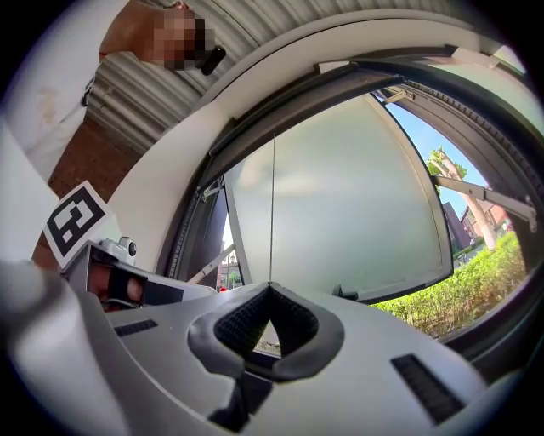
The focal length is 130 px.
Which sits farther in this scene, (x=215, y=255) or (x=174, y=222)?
(x=215, y=255)

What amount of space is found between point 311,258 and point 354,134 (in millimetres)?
505

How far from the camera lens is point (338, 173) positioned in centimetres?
42.4

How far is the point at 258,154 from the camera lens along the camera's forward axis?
613mm

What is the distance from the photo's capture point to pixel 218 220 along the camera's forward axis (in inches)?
23.38

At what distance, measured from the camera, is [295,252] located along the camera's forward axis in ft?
1.577

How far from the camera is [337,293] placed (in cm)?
36.5

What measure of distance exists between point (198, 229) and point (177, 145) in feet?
1.570

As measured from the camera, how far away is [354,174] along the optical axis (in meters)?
0.396

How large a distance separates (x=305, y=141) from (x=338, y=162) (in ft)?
0.573

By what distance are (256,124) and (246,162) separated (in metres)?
0.197

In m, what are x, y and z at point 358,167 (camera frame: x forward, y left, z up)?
(0.389, -0.306, 0.183)

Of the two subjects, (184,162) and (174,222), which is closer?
(174,222)

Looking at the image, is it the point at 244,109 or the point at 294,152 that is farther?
the point at 244,109

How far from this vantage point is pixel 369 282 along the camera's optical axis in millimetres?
330

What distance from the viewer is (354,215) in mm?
388

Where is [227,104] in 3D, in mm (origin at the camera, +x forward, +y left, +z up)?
(940, 422, 1080)

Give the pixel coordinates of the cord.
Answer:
(272, 212)
